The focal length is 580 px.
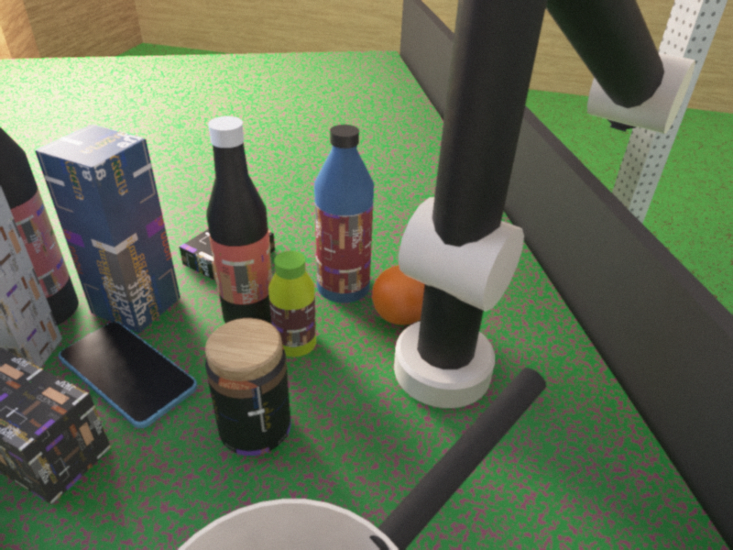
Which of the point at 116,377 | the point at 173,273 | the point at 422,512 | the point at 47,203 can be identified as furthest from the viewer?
the point at 47,203

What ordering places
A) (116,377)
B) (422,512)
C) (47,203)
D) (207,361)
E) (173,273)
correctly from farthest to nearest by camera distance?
1. (47,203)
2. (173,273)
3. (116,377)
4. (207,361)
5. (422,512)

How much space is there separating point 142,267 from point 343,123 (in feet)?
1.946

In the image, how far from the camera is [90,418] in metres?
0.487

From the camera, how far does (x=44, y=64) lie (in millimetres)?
1304

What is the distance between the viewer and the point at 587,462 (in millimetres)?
527

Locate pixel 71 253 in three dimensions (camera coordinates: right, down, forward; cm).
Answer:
(-30.8, -2.3, 60.9)

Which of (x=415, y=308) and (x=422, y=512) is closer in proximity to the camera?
(x=422, y=512)

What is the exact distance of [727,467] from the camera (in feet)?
1.572

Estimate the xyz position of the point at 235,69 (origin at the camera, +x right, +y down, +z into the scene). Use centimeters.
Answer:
(-29.5, -46.5, 131.8)

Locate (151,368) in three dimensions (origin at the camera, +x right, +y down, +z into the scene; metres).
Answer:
(-0.217, 0.095, 0.588)

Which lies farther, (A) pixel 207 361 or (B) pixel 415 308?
(B) pixel 415 308

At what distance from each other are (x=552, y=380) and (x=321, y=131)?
65.6 centimetres

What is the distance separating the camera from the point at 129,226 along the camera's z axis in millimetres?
578

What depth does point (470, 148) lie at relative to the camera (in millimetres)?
424

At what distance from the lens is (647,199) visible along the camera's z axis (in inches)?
70.95

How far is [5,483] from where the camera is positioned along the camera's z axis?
1.617 ft

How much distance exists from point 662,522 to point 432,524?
0.631ft

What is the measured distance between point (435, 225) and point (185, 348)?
312mm

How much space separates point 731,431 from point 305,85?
1035 mm

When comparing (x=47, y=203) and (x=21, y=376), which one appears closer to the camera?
(x=21, y=376)

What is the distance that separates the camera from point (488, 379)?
0.571 metres

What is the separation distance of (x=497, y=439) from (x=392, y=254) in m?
0.389
